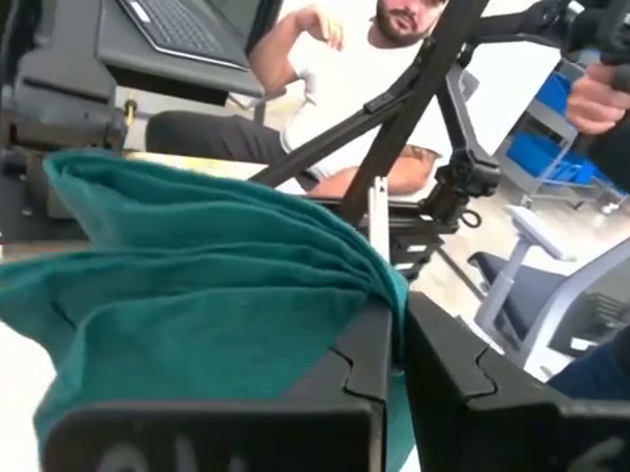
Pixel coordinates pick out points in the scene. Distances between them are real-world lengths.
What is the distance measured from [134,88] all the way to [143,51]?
59 millimetres

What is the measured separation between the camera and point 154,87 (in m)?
0.710

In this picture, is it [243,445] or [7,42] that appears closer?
[243,445]

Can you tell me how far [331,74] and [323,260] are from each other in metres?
1.188

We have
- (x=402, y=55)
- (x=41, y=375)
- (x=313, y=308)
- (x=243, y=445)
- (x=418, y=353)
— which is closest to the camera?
(x=243, y=445)

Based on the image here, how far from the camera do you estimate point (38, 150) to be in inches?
14.66

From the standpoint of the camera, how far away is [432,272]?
216.0 centimetres

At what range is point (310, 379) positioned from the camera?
6.3 cm

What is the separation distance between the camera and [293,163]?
0.504 m

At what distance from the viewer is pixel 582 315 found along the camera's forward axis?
1147mm

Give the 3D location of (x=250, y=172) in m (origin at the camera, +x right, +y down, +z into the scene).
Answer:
(-0.099, -0.098, 0.661)

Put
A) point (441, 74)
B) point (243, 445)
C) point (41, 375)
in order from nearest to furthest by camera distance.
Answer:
point (243, 445)
point (41, 375)
point (441, 74)

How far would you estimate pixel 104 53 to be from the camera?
2.107 ft

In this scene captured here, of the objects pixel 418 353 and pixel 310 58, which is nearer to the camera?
pixel 418 353

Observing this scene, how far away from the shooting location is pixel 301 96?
1.321 meters

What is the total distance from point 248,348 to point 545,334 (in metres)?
1.263

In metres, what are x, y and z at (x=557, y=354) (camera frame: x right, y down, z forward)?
(0.699, 0.343, 1.178)

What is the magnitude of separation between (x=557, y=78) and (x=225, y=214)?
3.672 meters

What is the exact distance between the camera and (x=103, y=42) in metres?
0.661

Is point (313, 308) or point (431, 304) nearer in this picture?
point (431, 304)

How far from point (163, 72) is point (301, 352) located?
0.691 m

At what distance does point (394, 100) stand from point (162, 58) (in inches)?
16.42

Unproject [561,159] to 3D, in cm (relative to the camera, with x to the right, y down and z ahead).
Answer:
(192.0, -59.9, 320.3)
